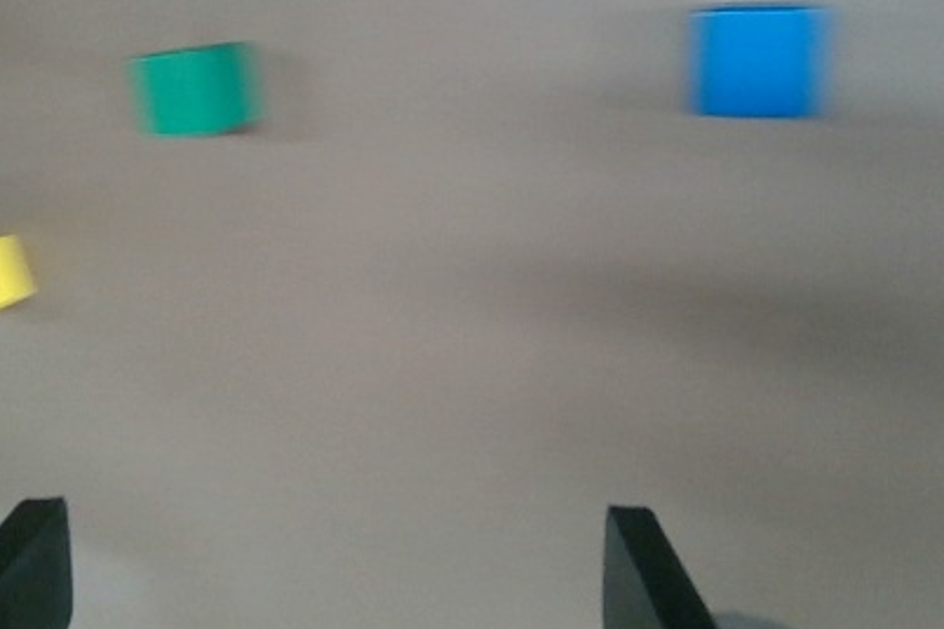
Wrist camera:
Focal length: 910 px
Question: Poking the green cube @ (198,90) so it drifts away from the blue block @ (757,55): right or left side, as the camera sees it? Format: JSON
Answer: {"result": "right"}

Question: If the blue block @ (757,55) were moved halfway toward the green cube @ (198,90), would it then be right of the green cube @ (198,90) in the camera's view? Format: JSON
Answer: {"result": "yes"}

